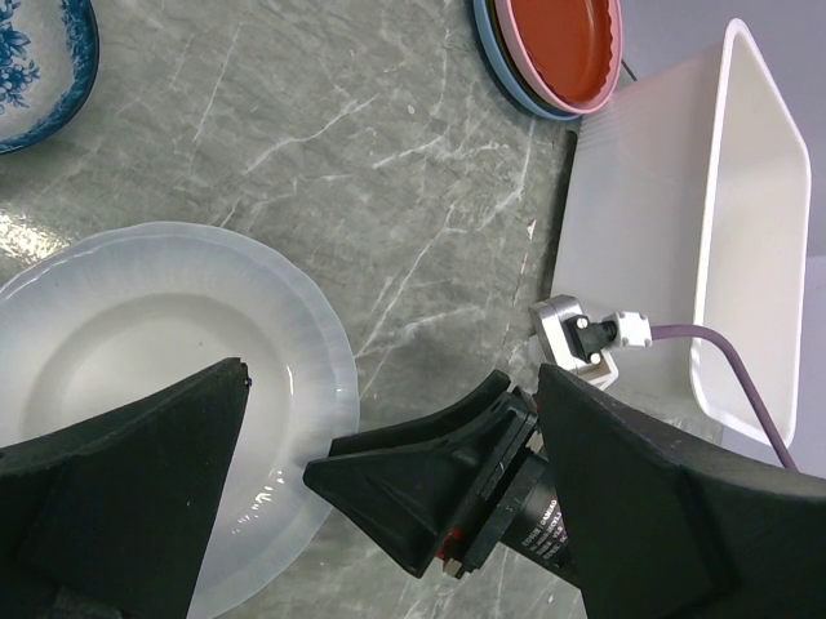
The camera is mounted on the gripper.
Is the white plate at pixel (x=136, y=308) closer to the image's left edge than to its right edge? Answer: Yes.
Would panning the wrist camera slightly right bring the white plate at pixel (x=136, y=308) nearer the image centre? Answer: No.
